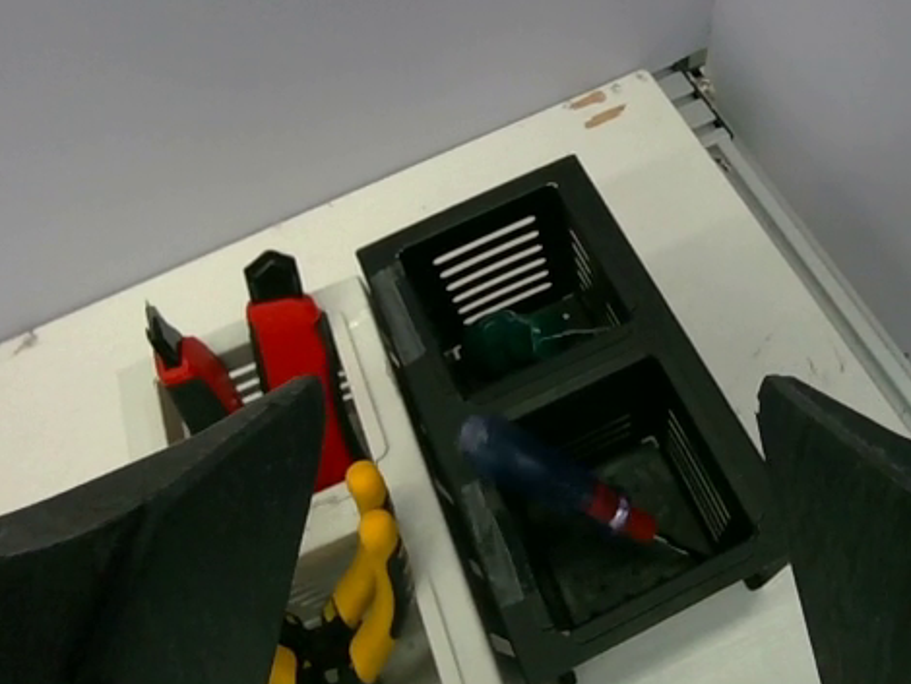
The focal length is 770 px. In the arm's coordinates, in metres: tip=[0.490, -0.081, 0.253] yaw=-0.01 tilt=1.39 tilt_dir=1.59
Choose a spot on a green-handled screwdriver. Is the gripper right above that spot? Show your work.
Green-handled screwdriver: at (501, 338)
Where the gripper would land: (606, 596)
Error right in the image ~ -0.044 m
Error up in the image ~ 0.113 m
Image right, in the arm's axes = (cos(yaw), sin(yaw)) = (cos(-0.01), sin(-0.01)) = (1.000, -0.010)
Image up, in the arm's axes = (-sin(yaw), cos(yaw)) = (0.010, 1.000)
Move = error right * image right + error up * image up = -0.044 * (1.000, -0.010) + 0.113 * (0.010, 1.000) = (-0.043, 0.113) m
Target = tip + move = (0.490, -0.081) + (-0.043, 0.113) = (0.447, 0.032) m
Length of the move = sqrt((-0.043)**2 + 0.113**2) = 0.121 m
Lined up (within 0.02 m)? 0.121 >= 0.02, so no
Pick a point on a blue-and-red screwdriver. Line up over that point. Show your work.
Blue-and-red screwdriver: at (549, 479)
Where the gripper would land: (606, 596)
Error right in the image ~ -0.013 m
Error up in the image ~ 0.024 m
Image right, in the arm's axes = (cos(yaw), sin(yaw)) = (cos(-0.01), sin(-0.01)) = (1.000, -0.010)
Image up, in the arm's axes = (-sin(yaw), cos(yaw)) = (0.010, 1.000)
Move = error right * image right + error up * image up = -0.013 * (1.000, -0.010) + 0.024 * (0.010, 1.000) = (-0.013, 0.024) m
Target = tip + move = (0.490, -0.081) + (-0.013, 0.024) = (0.477, -0.057) m
Length of the move = sqrt((-0.013)**2 + 0.024**2) = 0.027 m
Lined up before the move (within 0.02 m)? 0.027 >= 0.02, so no
